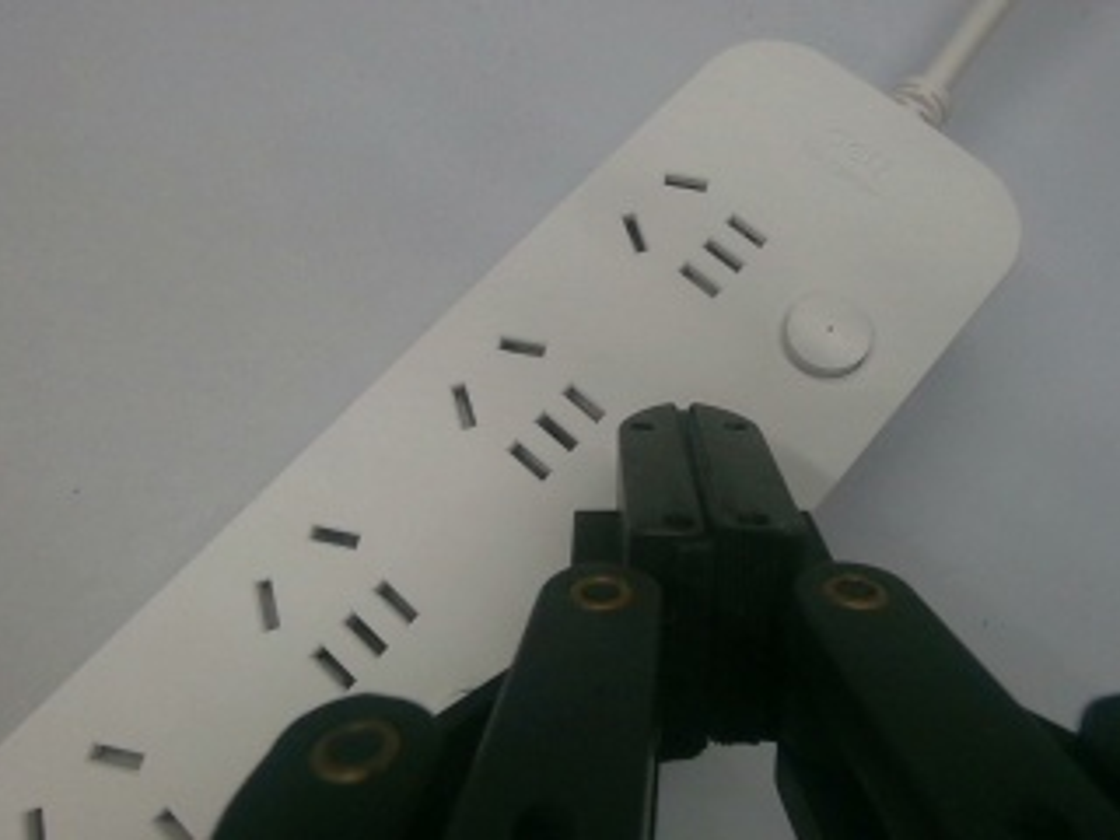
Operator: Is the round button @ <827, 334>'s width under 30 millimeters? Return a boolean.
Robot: true
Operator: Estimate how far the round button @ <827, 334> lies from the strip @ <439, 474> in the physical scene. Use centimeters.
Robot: 7 centimeters
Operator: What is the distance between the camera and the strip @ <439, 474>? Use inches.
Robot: Somewhere near 5 inches.
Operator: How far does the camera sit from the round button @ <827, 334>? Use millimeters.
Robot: 124 millimeters from the camera.
